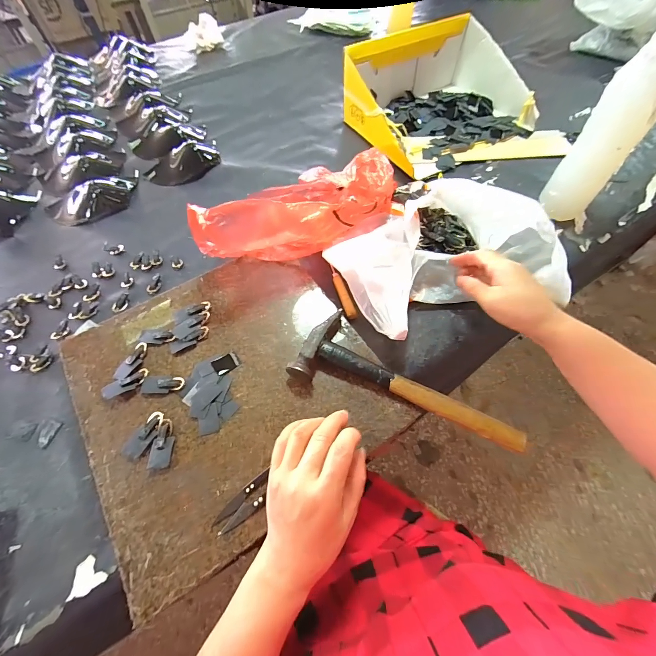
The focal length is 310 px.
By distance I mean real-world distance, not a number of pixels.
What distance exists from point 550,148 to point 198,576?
78.0 cm

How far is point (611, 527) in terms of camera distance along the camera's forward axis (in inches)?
35.39

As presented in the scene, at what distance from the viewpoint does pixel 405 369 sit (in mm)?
355

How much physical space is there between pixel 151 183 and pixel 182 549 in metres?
0.55

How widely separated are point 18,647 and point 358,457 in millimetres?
315

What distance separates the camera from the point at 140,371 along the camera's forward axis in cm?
33.1

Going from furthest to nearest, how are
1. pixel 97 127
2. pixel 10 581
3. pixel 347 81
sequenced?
pixel 97 127
pixel 347 81
pixel 10 581

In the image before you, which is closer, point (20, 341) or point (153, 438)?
point (153, 438)

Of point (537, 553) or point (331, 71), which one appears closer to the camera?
point (331, 71)

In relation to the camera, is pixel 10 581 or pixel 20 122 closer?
pixel 10 581

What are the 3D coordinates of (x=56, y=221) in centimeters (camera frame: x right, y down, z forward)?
(-44.9, -17.6, 50.1)

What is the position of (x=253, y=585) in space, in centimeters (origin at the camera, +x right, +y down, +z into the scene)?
(-5.4, 18.7, 22.3)

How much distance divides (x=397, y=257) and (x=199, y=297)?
0.811 ft

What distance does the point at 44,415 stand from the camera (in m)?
0.33

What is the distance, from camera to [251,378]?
1.089ft

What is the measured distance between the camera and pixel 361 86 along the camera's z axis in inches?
20.67

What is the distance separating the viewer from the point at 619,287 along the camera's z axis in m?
1.43

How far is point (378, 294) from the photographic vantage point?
33.2 cm

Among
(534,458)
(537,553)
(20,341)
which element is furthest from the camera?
(534,458)

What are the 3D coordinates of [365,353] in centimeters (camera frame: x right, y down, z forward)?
(4.2, 2.9, 34.4)

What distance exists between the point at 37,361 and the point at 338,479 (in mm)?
382

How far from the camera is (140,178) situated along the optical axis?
54.6cm

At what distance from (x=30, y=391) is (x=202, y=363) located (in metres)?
0.20
